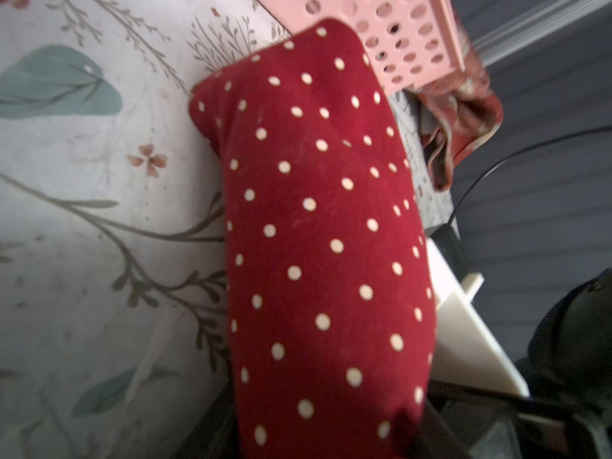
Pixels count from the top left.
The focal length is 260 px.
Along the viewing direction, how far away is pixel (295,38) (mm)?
84 mm
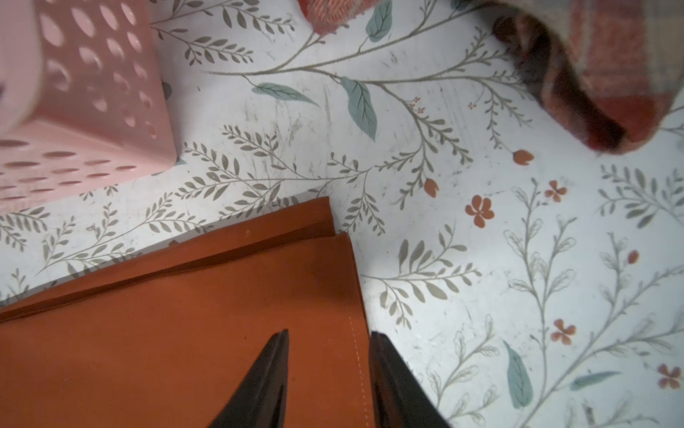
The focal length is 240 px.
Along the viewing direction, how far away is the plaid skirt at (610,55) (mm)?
115 mm
